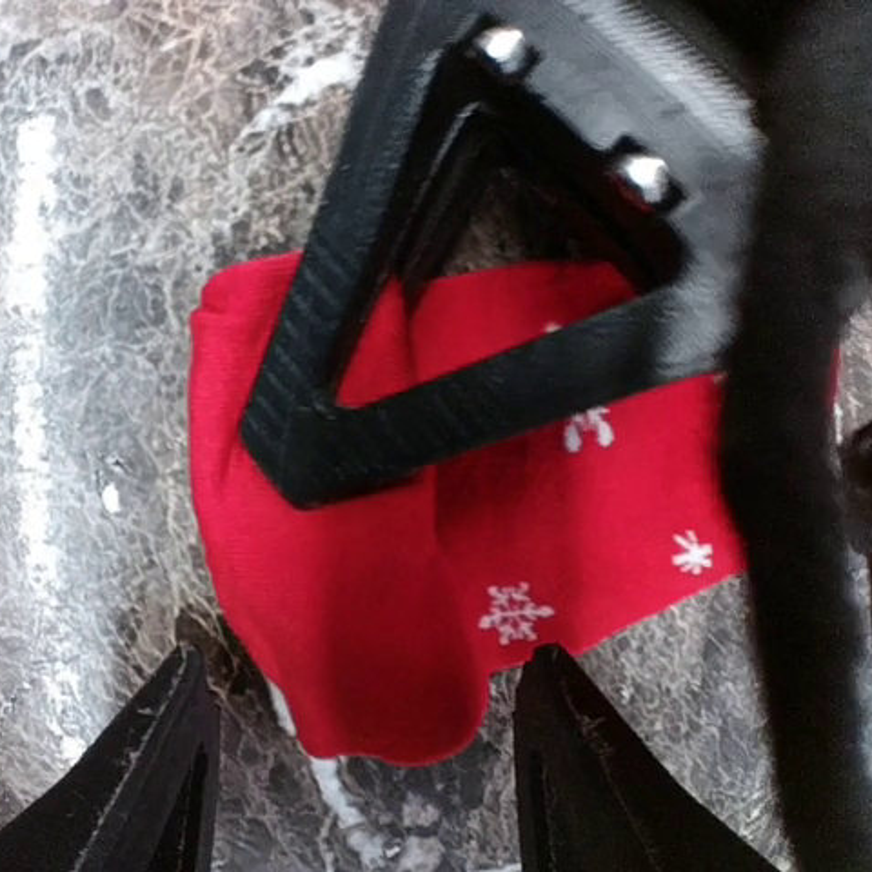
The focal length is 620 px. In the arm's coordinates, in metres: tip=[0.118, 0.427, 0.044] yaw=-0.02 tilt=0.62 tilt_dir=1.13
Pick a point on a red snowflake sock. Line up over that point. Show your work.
Red snowflake sock: pixel (382, 607)
Going straight down, the gripper lands at: (346, 627)
Gap right in the picture ≈ 0.006 m
Gap up in the picture ≈ 0.003 m
Picture right, in the arm's axes = (cos(yaw), sin(yaw)) = (cos(-0.02), sin(-0.02)) = (1.000, -0.020)
Picture up, in the arm's axes = (-sin(yaw), cos(yaw)) = (0.020, 1.000)
Move = gap right × picture right + gap up × picture up = 0.006 × (1.000, -0.020) + 0.003 × (0.020, 1.000) = (0.006, 0.003) m
New position = tip + move = (0.118, 0.427) + (0.006, 0.003) = (0.124, 0.430) m
Distance to move = √(0.006² + 0.003²) = 0.007 m
Lined up to begin with (within 0.02 m)? 0.007 < 0.02, so yes
